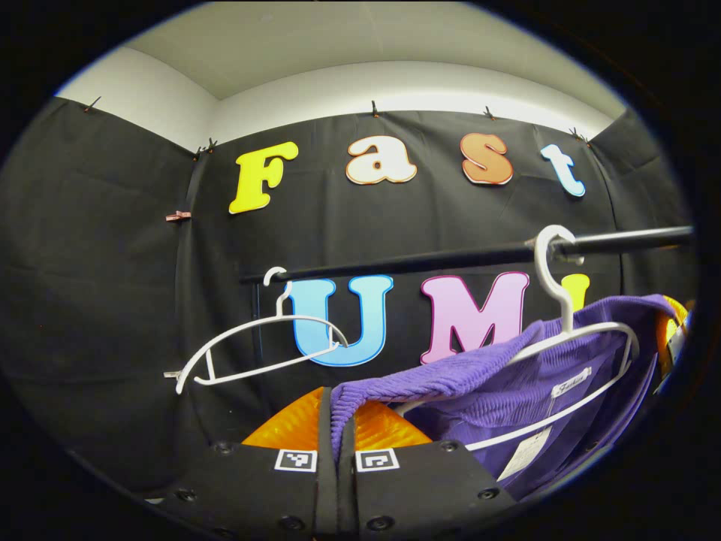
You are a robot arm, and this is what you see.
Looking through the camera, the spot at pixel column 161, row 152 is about 24 in away.
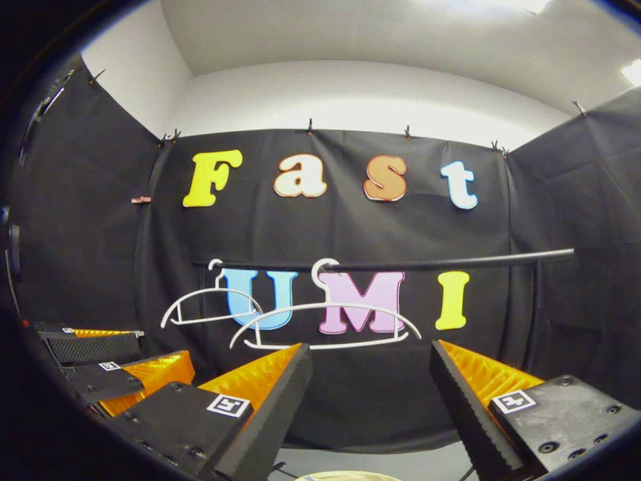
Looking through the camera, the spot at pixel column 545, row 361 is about 26 in away.
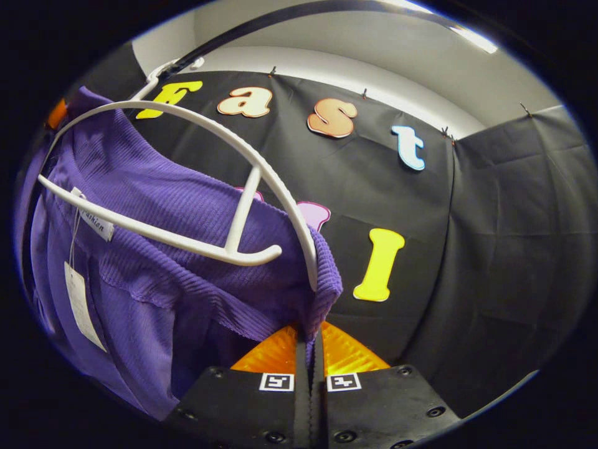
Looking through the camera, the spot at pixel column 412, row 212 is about 29 in away.
